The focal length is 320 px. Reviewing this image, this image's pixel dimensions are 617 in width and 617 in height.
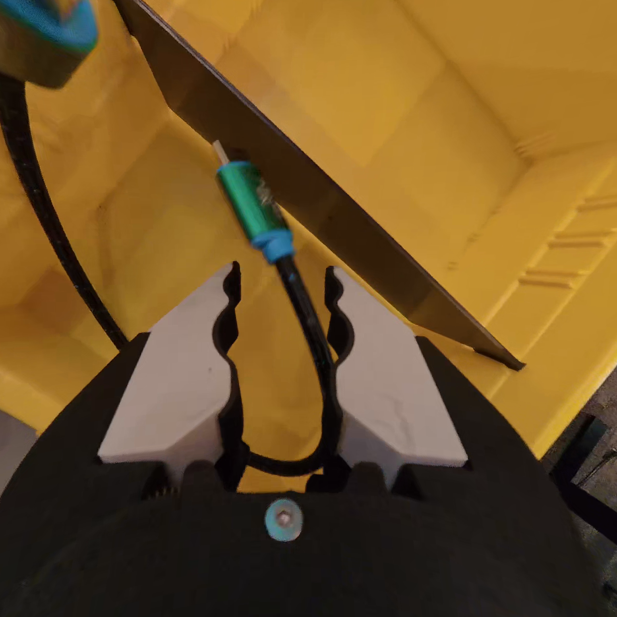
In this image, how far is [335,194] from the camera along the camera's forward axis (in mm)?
110

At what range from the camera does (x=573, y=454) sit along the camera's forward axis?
123.0 cm

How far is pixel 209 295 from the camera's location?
0.350ft

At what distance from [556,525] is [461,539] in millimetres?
19

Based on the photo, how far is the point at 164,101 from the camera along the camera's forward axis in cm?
14.7

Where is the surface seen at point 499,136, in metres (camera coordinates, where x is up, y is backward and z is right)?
(0.110, -0.211, 0.119)

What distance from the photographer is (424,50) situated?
0.621ft

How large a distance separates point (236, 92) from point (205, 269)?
0.103 metres

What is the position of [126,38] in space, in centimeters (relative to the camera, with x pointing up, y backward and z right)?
(9.1, -10.1, -6.2)

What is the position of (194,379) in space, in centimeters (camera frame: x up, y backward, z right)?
(-1.7, -7.7, -2.8)

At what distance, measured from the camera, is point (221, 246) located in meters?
0.179

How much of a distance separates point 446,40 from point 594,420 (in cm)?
149.1

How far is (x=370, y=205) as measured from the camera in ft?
0.649

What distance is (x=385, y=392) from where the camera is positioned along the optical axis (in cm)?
7.8

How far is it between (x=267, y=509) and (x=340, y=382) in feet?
0.113

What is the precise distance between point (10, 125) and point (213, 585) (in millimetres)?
114

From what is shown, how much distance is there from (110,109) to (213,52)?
7.0 cm

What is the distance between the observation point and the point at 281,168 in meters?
0.120
